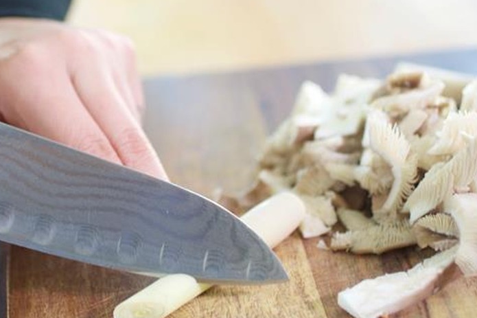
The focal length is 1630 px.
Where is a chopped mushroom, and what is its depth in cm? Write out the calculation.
Pixel: (397, 289)
Opposite edges: (347, 310), (455, 256)
Apparent size = sqrt((455 - 347)^2 + (310 - 256)^2) = 121 px
Real size: about 4.5 cm
Depth = focal length * real size / apparent size = 1630 * 4.5 / 121 = 60.6 cm
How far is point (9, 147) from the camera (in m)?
0.620
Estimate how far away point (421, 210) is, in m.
0.625
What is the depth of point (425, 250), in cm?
63.2
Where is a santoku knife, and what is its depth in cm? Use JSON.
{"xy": [51, 198], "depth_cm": 62.1}
